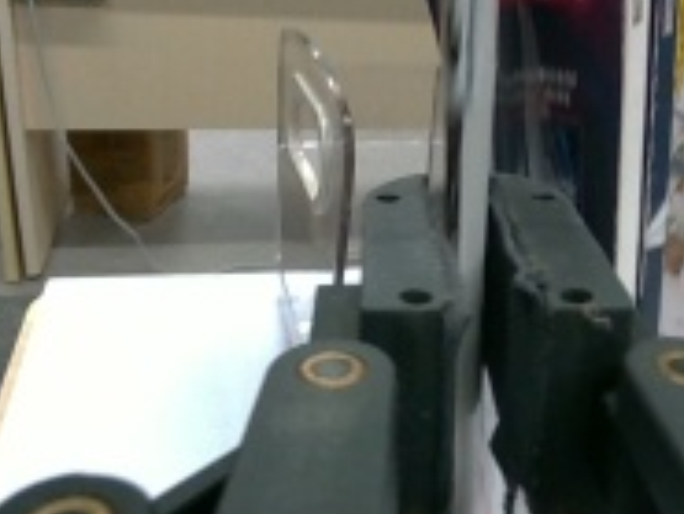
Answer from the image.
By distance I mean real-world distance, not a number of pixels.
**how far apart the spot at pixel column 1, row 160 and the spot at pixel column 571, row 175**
58.7 inches

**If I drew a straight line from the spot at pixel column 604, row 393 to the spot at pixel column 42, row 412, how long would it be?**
12.3 inches

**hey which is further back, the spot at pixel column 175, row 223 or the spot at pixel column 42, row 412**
The spot at pixel column 175, row 223

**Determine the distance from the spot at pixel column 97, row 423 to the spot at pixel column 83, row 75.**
50.5 inches

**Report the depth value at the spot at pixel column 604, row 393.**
3.1 inches

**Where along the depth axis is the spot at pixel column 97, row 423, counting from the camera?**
13.5 inches

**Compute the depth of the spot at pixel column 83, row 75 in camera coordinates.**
59.0 inches

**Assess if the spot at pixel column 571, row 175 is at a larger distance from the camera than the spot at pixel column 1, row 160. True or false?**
False

